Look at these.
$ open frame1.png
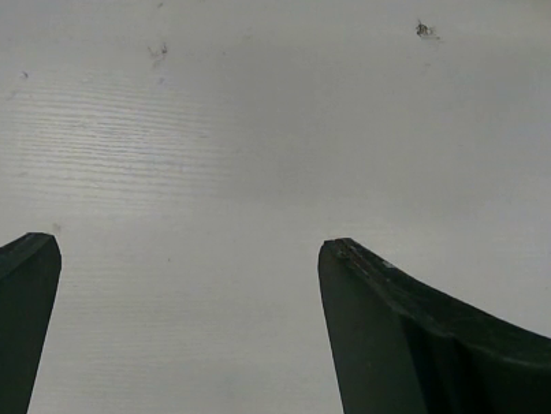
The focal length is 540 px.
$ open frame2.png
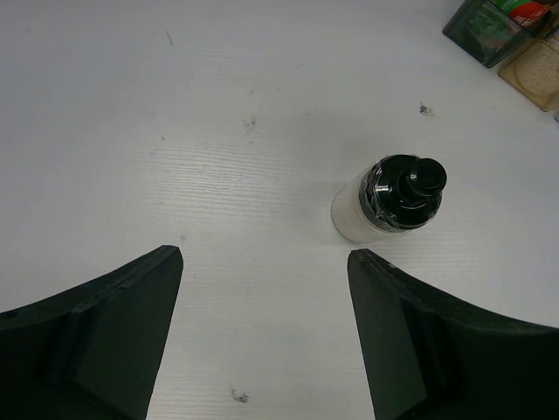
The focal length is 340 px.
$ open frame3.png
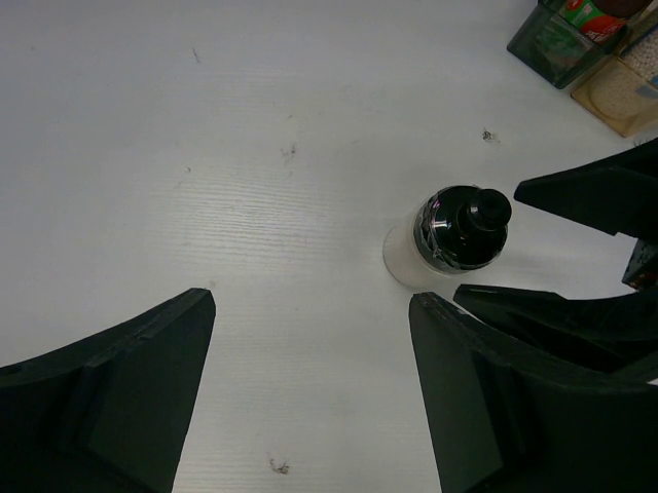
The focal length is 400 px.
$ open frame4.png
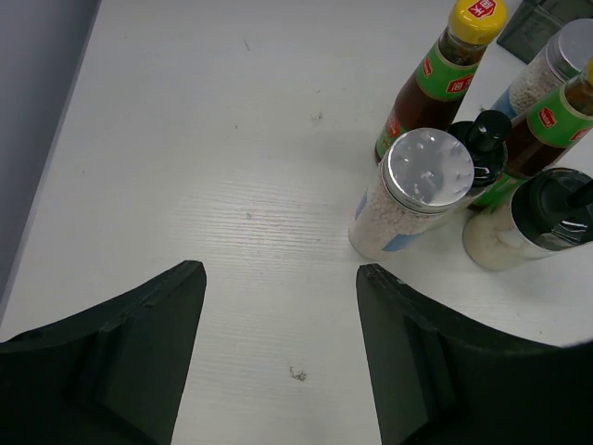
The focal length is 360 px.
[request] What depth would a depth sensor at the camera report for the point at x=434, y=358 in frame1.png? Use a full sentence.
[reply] The depth of the point at x=434, y=358 in frame1.png is 3.3 inches.
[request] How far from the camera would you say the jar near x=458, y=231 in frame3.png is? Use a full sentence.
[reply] The camera sees the jar near x=458, y=231 in frame3.png at a depth of 9.6 inches.
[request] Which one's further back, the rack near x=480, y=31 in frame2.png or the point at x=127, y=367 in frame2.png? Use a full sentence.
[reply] Of the rack near x=480, y=31 in frame2.png and the point at x=127, y=367 in frame2.png, the one sitting further away is the rack near x=480, y=31 in frame2.png.
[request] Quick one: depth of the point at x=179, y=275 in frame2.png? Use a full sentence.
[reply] The camera sees the point at x=179, y=275 in frame2.png at a depth of 5.8 inches.
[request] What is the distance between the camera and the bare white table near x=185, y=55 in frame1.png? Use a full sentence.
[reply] Looking through the camera, the bare white table near x=185, y=55 in frame1.png is about 14.4 inches away.
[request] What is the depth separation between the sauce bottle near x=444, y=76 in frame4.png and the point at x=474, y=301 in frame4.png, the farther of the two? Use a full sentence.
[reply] Seen from the camera, the point at x=474, y=301 in frame4.png lies further off than the sauce bottle near x=444, y=76 in frame4.png by about 3.8 inches.
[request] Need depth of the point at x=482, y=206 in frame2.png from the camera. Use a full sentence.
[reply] Looking through the camera, the point at x=482, y=206 in frame2.png is about 14.4 inches away.
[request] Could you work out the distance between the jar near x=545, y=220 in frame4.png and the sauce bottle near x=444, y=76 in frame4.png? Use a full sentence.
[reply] A string stretched from the jar near x=545, y=220 in frame4.png to the sauce bottle near x=444, y=76 in frame4.png would measure 5.1 inches.
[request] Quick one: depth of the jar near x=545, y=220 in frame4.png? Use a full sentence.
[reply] Along the camera's viewing axis, the jar near x=545, y=220 in frame4.png is 10.4 inches out.
